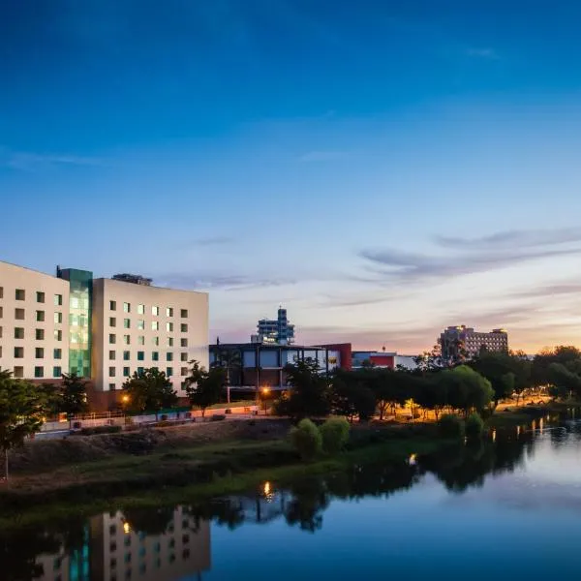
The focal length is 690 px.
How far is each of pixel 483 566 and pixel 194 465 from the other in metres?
34.7

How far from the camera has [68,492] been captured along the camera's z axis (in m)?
59.0

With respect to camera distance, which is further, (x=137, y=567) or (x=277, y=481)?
(x=277, y=481)

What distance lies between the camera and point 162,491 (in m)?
63.4

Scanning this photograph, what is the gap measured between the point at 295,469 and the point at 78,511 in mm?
26958

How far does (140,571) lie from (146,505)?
546 inches

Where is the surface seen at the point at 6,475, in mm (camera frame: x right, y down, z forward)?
(-24905, 16250, 60375)

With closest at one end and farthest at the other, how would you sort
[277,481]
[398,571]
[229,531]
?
1. [398,571]
2. [229,531]
3. [277,481]

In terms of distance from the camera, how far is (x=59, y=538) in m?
50.5

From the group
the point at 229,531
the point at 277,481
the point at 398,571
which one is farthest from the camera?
the point at 277,481

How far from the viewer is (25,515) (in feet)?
177

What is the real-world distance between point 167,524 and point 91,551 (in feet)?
26.6

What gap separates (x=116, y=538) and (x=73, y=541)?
3072 millimetres

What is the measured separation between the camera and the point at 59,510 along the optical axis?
55531mm

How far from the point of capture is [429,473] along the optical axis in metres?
78.7

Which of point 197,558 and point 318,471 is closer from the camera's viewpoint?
point 197,558

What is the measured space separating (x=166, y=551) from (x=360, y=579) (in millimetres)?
15004

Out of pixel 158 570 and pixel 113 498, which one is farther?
pixel 113 498

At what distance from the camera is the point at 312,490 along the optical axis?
67.8 metres

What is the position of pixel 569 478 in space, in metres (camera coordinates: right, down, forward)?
(29.27, 19.73, 72.19)

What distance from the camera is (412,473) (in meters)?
78.7

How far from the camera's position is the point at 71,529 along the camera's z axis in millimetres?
52500

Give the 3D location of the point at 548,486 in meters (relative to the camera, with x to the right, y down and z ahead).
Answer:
(25.59, 19.44, 68.31)
